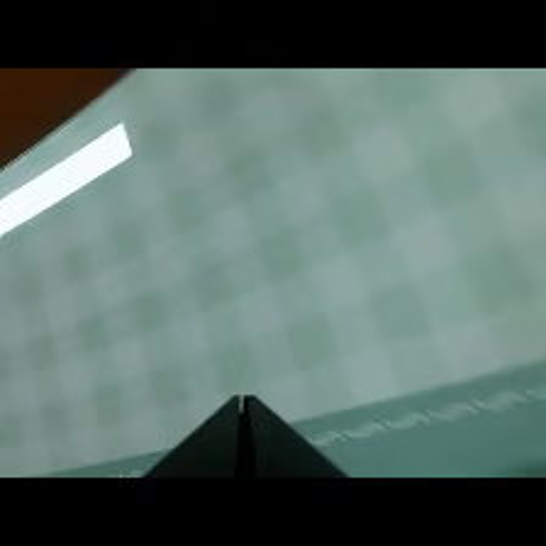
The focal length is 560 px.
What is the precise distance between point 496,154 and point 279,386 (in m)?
0.252

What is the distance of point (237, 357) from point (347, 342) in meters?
0.105

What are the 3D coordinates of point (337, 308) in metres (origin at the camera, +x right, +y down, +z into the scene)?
(0.085, 0.004, 0.470)

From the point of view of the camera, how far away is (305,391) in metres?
0.479

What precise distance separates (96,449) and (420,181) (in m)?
0.413

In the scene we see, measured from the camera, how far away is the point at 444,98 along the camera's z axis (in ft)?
1.427

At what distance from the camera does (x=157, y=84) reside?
0.564 metres

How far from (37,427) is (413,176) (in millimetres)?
474

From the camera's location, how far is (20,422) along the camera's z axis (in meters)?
0.642

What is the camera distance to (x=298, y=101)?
49.8 cm

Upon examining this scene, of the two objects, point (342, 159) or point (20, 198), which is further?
point (20, 198)

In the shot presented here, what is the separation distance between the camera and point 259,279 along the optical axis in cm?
50.8

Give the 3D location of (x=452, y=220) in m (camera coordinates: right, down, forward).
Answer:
(0.165, -0.064, 0.430)

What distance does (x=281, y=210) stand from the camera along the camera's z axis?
1.651 feet

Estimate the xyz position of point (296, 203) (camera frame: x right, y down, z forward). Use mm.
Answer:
(53, -89, 496)

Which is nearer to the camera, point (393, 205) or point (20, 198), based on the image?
point (393, 205)

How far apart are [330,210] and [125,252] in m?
0.224

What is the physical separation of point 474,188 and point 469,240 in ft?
0.129

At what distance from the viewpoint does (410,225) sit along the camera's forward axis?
0.445 m

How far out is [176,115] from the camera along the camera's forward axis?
1.840 feet
